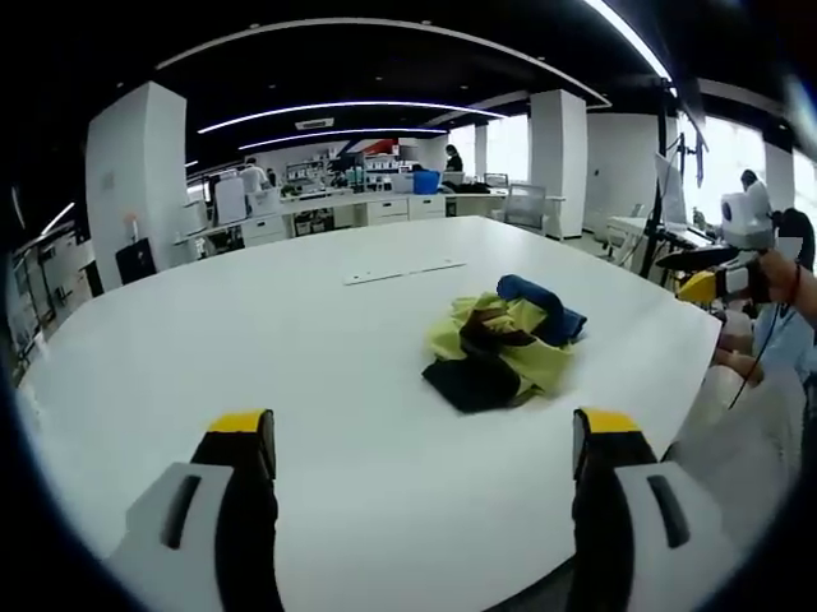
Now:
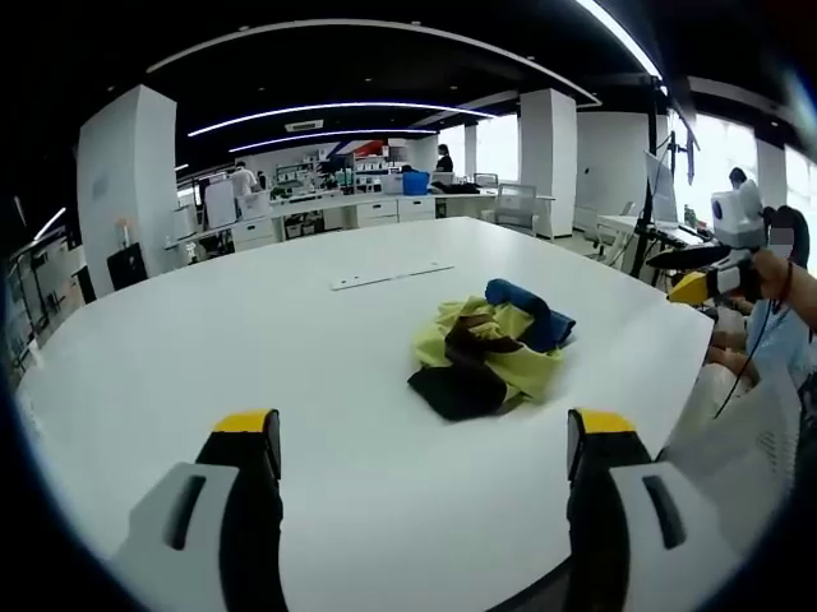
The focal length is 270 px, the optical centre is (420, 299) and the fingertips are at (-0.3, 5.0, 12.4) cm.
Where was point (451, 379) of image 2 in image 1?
[465, 372]
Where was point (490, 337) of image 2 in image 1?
[504, 330]
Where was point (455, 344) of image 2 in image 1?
[470, 337]
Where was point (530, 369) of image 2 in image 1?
[543, 362]
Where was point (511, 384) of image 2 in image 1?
[524, 377]
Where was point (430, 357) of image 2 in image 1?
[445, 350]
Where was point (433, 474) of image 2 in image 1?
[446, 466]
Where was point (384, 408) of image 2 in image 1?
[396, 402]
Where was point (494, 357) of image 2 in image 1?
[508, 350]
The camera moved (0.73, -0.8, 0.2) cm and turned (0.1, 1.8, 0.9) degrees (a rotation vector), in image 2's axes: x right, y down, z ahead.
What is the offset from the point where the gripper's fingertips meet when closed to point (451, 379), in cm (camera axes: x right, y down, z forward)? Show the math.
Match in image 1: (465, 372)
Lens distortion: small
Without the rotation = (465, 372) rotated by (-0.1, -1.8, -0.9) degrees = (457, 372)
Disparity in y = 372 − 379 = -7 px, too small to triangulate
Depth ≈ 28.2 cm
Right of the camera ≈ 3.3 cm
Down from the camera ≈ 8.7 cm
Offset = (right, down, depth) − fingertips = (3.3, 8.7, 28.2) − (-0.3, 5.0, 12.4) = (3.6, 3.7, 15.8) cm
If I closed now, would that point be between the fingertips? no
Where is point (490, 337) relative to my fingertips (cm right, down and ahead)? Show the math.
Match in image 1: (504, 330)
Lens distortion: small
Without the rotation = (504, 330) rotated by (-0.1, -1.8, -0.9) degrees = (495, 329)
Disparity in y = 329 − 337 = -8 px, too small to triangulate
Depth ≈ 28.2 cm
Right of the camera ≈ 7.6 cm
Down from the camera ≈ 4.1 cm
Offset = (right, down, depth) − fingertips = (7.6, 4.1, 28.2) − (-0.3, 5.0, 12.4) = (7.9, -0.9, 15.8) cm
If I closed now, would that point be between the fingertips? no
